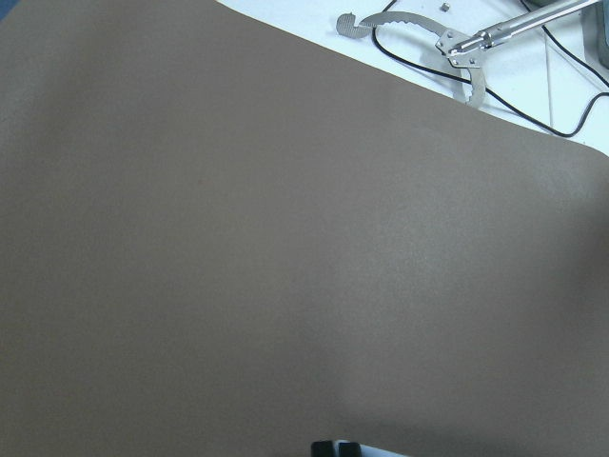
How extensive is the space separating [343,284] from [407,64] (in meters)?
0.319

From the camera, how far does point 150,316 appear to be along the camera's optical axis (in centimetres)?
17.1

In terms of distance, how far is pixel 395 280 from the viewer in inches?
8.12

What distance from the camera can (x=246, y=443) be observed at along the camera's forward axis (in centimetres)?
16.0

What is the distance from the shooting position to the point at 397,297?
0.665ft

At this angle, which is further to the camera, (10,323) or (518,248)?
(518,248)

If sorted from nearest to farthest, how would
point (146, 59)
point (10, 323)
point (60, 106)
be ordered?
point (10, 323)
point (60, 106)
point (146, 59)

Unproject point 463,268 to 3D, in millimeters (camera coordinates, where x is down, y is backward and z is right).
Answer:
(19, -219, 79)

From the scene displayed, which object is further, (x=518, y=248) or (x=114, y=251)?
(x=518, y=248)

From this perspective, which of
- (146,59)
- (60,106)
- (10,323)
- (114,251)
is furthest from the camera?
(146,59)

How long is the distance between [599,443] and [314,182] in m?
0.176

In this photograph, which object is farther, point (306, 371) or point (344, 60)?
point (344, 60)

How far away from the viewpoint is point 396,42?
0.450 metres

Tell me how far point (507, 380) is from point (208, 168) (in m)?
0.167

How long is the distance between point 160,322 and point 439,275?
129mm

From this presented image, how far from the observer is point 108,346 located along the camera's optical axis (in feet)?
0.532

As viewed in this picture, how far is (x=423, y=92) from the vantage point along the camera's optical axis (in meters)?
0.267

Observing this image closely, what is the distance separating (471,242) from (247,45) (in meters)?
0.161

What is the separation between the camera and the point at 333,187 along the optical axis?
0.220m

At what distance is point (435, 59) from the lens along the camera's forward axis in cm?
45.4

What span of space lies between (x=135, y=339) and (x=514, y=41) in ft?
1.737

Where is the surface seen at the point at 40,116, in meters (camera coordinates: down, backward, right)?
(-0.051, -0.195, -0.117)

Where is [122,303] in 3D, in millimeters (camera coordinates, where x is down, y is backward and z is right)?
(28, -170, -70)
